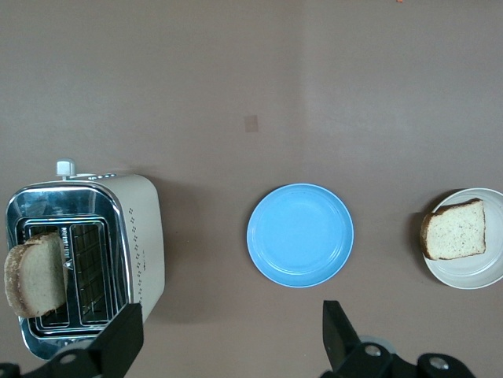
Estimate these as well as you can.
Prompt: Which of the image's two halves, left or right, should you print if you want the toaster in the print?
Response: left

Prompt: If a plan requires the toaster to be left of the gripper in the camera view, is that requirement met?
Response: yes

